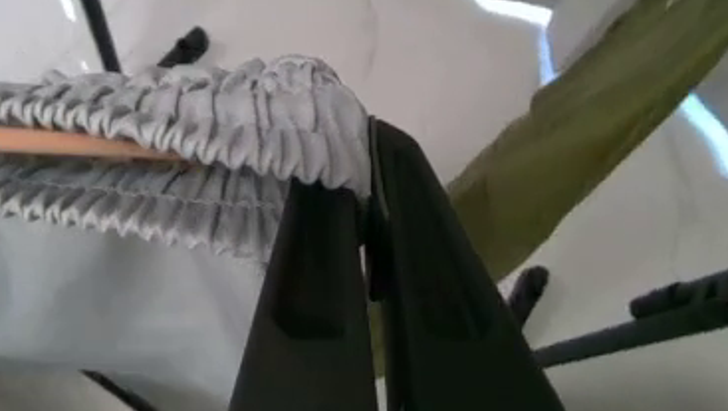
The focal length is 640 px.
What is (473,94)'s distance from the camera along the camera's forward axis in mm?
1228

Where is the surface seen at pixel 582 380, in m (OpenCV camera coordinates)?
(0.362, 0.290, 1.133)

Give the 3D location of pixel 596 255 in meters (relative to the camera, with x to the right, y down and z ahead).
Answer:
(0.417, 0.087, 1.213)

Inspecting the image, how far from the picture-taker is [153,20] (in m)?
1.16

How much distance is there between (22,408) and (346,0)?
91.0 centimetres

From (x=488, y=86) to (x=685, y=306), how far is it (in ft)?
2.38

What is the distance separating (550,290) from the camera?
1173 mm

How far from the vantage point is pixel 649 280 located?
1214 millimetres

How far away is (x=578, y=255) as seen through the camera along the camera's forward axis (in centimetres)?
120.3

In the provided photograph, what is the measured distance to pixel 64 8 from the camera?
112.4cm

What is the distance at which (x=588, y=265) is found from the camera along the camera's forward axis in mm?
1205

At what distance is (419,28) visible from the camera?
1.25 metres

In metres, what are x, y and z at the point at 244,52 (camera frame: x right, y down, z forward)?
(-0.225, -0.289, 1.174)

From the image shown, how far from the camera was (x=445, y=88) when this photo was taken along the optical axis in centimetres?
122.3
